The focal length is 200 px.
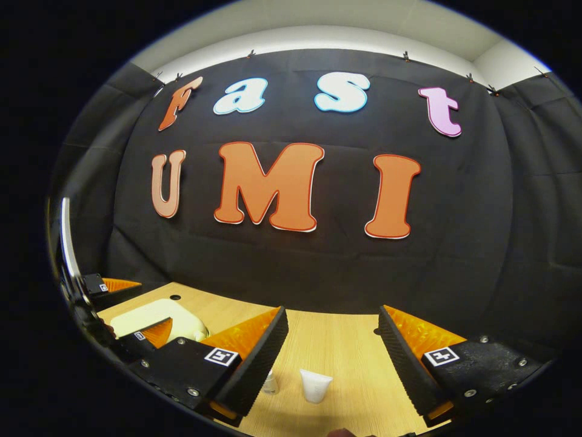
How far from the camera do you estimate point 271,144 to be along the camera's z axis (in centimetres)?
61.3

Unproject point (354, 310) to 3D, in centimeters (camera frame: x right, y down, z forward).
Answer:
(22.5, 38.4, 64.0)

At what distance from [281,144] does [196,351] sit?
63.8cm

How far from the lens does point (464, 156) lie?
19.28 inches

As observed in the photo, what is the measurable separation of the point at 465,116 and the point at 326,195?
27.17 inches

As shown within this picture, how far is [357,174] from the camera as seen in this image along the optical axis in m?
0.573

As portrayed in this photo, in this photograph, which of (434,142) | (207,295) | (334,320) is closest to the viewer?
(434,142)

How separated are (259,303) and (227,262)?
22.3 cm

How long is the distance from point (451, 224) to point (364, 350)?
0.568 m

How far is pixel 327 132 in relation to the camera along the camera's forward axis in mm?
577

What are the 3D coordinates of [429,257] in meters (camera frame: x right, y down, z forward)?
(0.477, 0.146, 0.561)

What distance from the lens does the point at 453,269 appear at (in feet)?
1.777

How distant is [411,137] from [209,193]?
72.5cm

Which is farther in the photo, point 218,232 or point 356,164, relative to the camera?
point 218,232

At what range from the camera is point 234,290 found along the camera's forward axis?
0.717m

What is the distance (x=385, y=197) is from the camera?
0.567 m

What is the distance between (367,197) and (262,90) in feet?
1.953

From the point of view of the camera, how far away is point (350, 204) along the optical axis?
58.8cm

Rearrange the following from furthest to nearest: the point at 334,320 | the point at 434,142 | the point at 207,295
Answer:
the point at 207,295 > the point at 334,320 > the point at 434,142

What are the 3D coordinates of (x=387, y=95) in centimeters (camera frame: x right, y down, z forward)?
(30.3, -50.6, 52.1)

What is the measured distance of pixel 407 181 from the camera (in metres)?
0.547

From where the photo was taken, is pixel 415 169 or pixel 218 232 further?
pixel 218 232

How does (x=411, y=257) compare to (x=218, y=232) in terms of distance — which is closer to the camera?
(x=411, y=257)
